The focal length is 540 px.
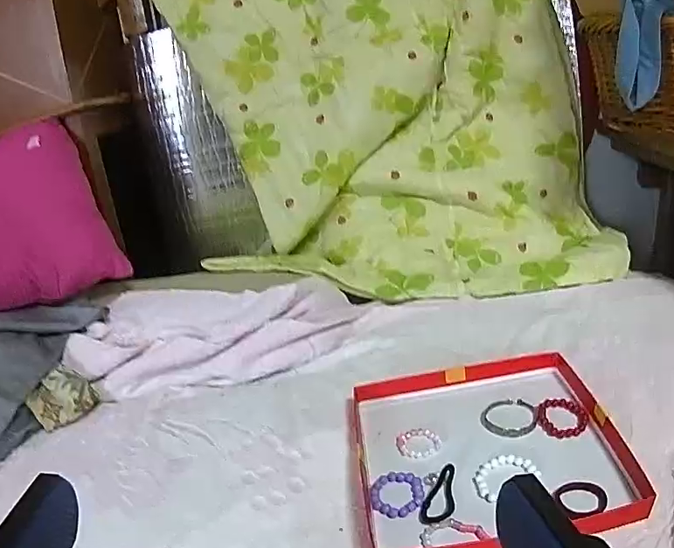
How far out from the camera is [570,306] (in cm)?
81.7

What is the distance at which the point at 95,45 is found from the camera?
3.504 feet

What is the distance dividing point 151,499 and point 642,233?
1.279m

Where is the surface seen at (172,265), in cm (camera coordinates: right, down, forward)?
(-40.2, -2.5, 127.9)

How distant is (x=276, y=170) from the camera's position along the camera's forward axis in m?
1.115

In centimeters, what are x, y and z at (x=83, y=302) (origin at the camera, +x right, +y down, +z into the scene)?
(-44.9, 4.5, 88.1)

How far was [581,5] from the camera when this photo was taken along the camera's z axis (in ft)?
3.013

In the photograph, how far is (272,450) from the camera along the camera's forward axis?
1.913 feet

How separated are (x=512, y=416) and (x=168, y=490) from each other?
0.394m

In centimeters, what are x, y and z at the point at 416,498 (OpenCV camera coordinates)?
(7.9, 21.0, 47.4)

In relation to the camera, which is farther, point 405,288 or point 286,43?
point 286,43

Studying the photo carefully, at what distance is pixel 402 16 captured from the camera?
1025 mm

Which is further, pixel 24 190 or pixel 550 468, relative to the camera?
pixel 24 190

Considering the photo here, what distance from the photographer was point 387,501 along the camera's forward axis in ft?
1.576

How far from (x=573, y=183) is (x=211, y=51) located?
0.832 meters

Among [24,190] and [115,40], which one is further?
[115,40]

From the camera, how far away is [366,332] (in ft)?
2.735

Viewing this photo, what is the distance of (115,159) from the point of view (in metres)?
1.110

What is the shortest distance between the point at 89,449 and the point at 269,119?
0.764 m

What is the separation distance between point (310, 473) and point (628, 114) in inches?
32.73

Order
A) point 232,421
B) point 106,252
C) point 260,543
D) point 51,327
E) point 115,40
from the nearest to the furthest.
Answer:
point 260,543
point 232,421
point 51,327
point 106,252
point 115,40

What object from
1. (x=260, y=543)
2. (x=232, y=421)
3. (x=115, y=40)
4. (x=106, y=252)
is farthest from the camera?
(x=115, y=40)

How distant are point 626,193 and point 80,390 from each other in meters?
1.275
